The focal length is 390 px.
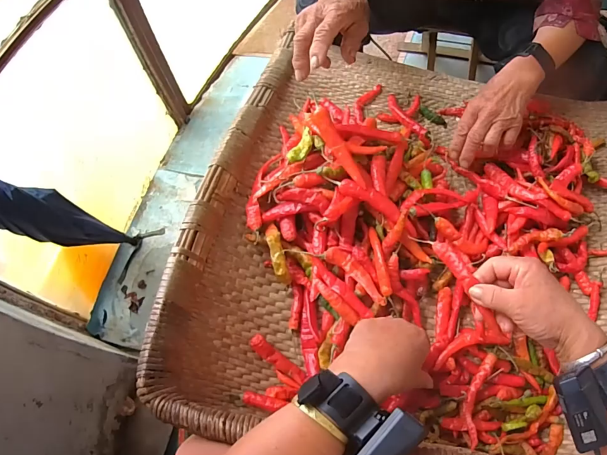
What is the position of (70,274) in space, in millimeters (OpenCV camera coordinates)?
(-546, 82, 773)

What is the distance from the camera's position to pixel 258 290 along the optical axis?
1.525 feet

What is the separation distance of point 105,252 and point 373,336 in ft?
2.56

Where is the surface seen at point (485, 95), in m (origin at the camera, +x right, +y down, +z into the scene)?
(0.226, -0.180, 0.448)

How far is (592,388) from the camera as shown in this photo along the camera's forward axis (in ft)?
0.68

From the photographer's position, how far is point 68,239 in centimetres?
69.3

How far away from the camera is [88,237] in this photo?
0.76 m

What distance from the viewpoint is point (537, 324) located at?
0.878 ft

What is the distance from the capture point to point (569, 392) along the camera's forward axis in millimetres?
212

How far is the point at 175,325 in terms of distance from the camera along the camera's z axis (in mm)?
377

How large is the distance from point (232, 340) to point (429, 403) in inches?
9.14

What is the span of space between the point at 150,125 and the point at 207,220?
72.0 cm

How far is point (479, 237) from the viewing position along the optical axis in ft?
1.45

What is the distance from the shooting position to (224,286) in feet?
1.45

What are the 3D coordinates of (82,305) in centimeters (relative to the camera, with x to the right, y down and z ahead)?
(-54.5, 16.1, 81.8)

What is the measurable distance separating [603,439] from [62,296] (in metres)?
0.97
